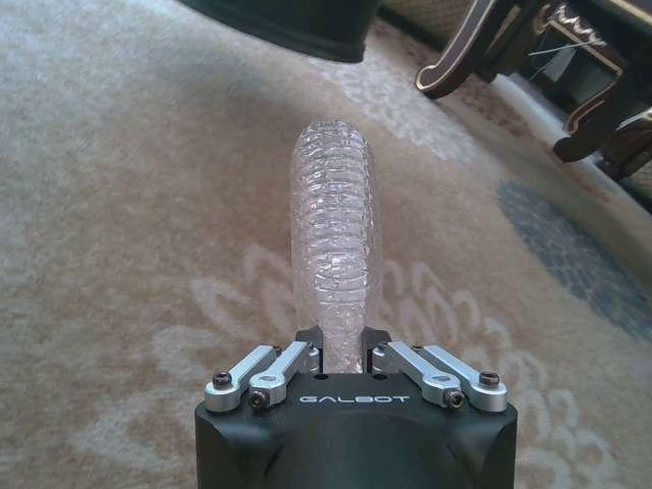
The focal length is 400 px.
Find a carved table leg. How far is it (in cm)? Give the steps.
Location: (438, 78)
Opposite edges: (455, 36), (482, 57)
Apparent size = √((482 − 455)² + (57 − 36)²) = 34 px
Actual size ≈ 7.7 cm
Depth = focal length × actual size ÷ apparent size = 400 × 7.7 ÷ 34 = 90.6 cm
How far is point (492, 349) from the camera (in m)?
0.385
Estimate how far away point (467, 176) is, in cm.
69.9
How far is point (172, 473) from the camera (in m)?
0.184
